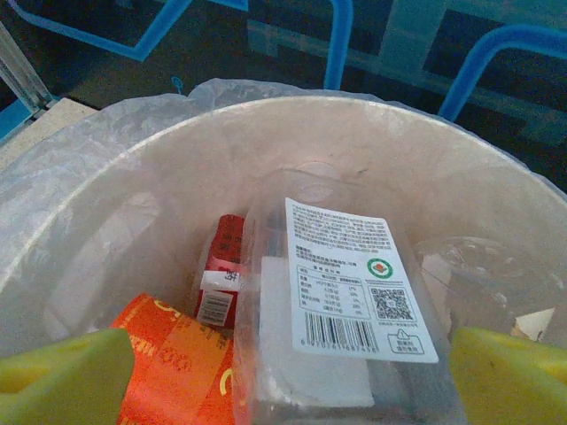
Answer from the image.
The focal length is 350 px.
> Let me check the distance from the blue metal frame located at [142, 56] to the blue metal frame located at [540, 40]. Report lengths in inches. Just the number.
16.8
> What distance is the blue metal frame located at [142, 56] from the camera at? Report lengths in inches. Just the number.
17.6
